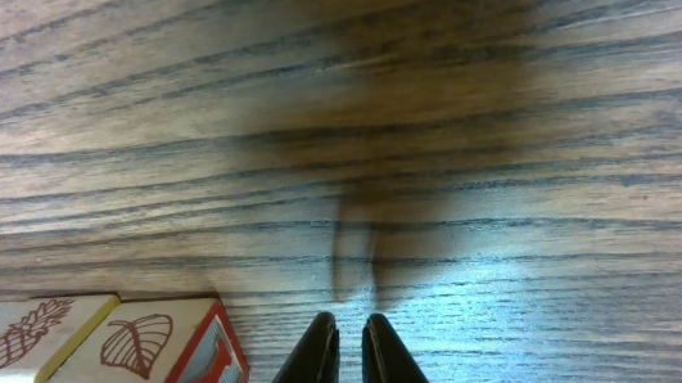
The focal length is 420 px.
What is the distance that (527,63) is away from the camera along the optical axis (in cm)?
7.3

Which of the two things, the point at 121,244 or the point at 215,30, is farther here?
the point at 121,244

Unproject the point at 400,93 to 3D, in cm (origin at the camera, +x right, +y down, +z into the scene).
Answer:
(1.1, -1.9, 7.9)

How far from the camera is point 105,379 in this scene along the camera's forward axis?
0.293ft

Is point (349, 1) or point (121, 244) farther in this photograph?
point (121, 244)

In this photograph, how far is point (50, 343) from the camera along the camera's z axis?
0.329 ft

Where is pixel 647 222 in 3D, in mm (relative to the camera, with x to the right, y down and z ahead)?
(62, 6, 82)

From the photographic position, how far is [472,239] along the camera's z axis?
90mm

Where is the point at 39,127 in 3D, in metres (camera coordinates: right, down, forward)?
(-0.069, -0.015, 0.096)

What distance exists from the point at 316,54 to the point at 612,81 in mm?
53

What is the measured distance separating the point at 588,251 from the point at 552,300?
0.01m

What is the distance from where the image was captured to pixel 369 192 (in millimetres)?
89

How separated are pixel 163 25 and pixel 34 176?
5.4 centimetres

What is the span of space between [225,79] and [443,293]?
2.68 inches

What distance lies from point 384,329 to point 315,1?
0.207 feet

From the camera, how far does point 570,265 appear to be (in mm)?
89

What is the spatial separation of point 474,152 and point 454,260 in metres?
0.03

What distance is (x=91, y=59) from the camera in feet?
0.28

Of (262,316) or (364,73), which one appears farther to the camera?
(262,316)

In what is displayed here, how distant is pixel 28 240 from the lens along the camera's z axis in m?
0.11

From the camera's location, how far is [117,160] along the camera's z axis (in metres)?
0.10
